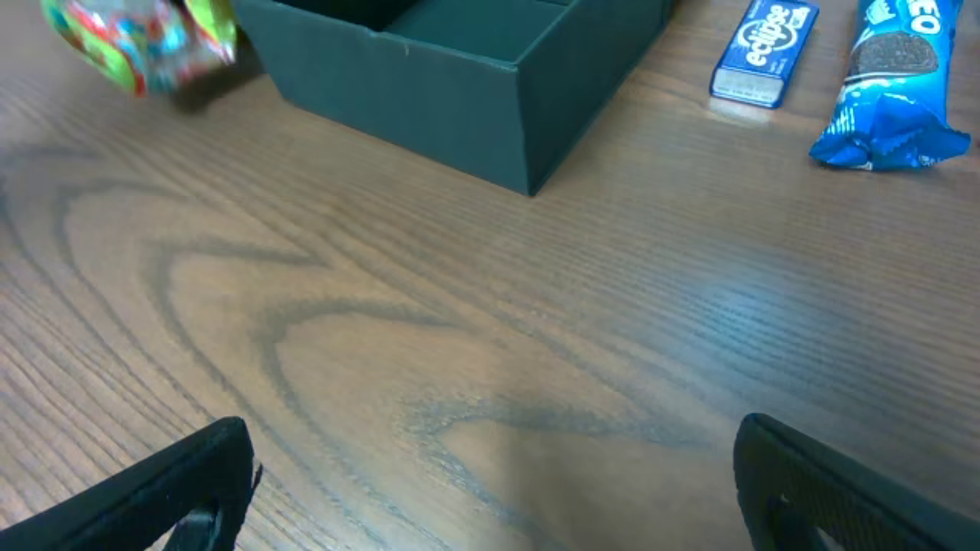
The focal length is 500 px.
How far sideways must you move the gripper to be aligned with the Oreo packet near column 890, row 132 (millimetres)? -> 182 mm to the right
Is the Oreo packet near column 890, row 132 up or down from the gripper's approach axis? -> up
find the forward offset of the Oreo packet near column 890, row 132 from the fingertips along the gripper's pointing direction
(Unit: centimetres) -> 15.8 cm
